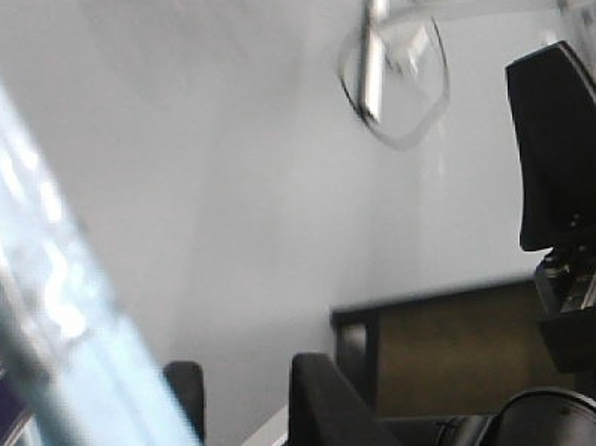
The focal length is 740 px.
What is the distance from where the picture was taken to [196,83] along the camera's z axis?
1.62m

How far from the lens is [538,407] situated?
34.9 cm

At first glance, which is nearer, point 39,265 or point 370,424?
point 39,265

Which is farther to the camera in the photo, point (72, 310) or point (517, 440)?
point (517, 440)

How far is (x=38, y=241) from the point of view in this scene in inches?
2.45

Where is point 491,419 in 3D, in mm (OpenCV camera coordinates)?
(96, 98, 378)

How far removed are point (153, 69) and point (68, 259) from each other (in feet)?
4.99

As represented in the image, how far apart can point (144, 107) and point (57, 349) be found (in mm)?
1464

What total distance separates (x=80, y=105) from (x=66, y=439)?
1.36 metres

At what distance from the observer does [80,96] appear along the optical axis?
4.427 ft

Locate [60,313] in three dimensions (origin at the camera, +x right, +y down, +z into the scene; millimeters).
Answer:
(-21, 8, 63)

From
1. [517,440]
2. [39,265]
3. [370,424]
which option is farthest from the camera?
[517,440]

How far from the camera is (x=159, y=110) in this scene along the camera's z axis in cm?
148.2

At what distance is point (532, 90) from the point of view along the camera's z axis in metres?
0.29

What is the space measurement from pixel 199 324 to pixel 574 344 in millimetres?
1234

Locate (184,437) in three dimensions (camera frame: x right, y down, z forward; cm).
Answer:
(-1.2, 2.2, 7.6)

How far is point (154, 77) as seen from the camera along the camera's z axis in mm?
1511

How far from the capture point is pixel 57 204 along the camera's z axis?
0.07 metres

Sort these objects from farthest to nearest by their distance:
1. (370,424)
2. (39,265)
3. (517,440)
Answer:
(517,440) > (370,424) > (39,265)

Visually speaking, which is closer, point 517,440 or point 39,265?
point 39,265

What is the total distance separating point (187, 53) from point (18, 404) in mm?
1492

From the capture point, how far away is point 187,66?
1616 millimetres
